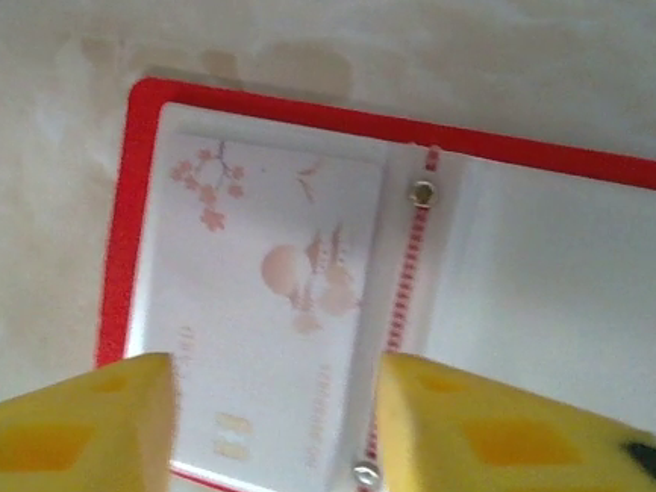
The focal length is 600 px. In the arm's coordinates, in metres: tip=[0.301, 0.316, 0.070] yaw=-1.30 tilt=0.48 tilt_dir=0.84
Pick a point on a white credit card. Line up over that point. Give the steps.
White credit card: pixel (255, 261)
Going straight down, the gripper lands at: (335, 294)
Error right in the picture: about -0.020 m
Error up in the picture: about 0.008 m
Picture right, in the arm's axes = (cos(yaw), sin(yaw)) = (cos(-1.30), sin(-1.30)) = (0.267, -0.964)
Picture up, in the arm's axes = (-sin(yaw), cos(yaw)) = (0.964, 0.267)
Move = error right * picture right + error up * picture up = -0.020 * (0.267, -0.964) + 0.008 * (0.964, 0.267) = (0.002, 0.021) m
New position = tip + move = (0.301, 0.316) + (0.002, 0.021) = (0.303, 0.337) m
Length of the move = sqrt(0.002^2 + 0.021^2) = 0.021 m
Already lined up (within 0.02 m)? 0.021 >= 0.02, so no
